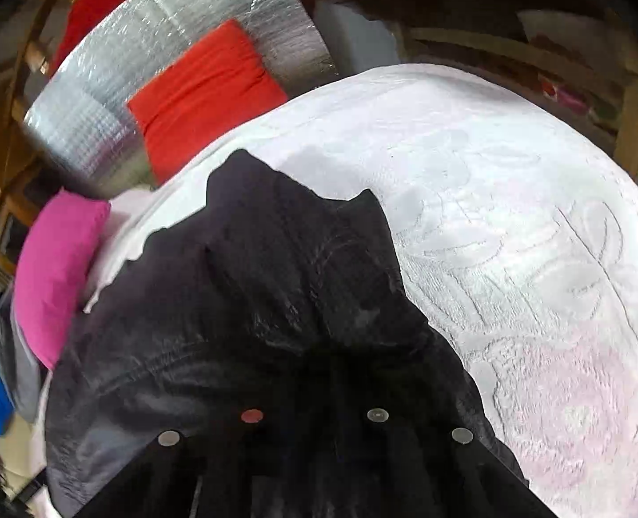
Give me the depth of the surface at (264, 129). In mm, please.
414
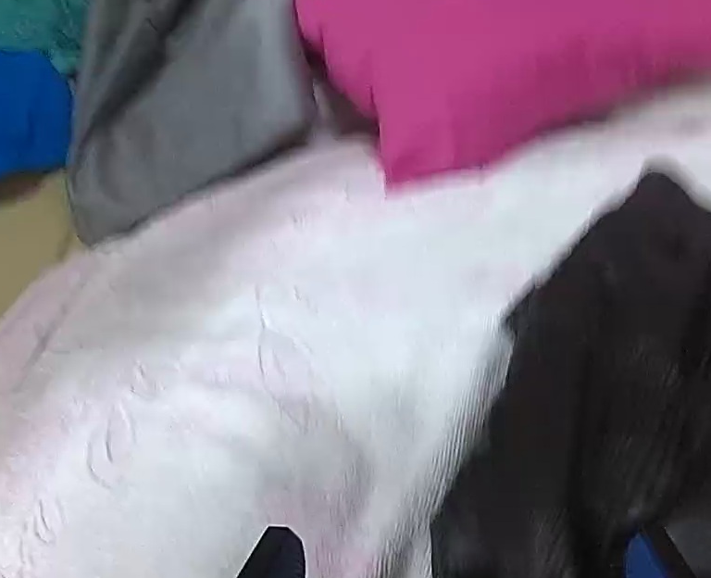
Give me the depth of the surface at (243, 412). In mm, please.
303
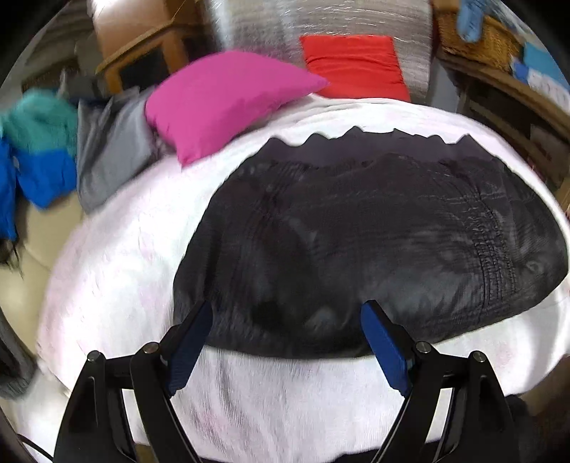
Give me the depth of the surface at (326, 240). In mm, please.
158
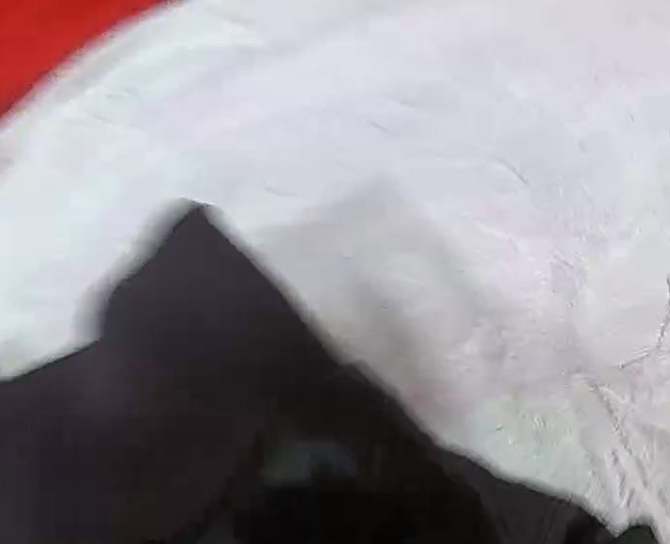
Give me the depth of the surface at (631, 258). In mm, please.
180
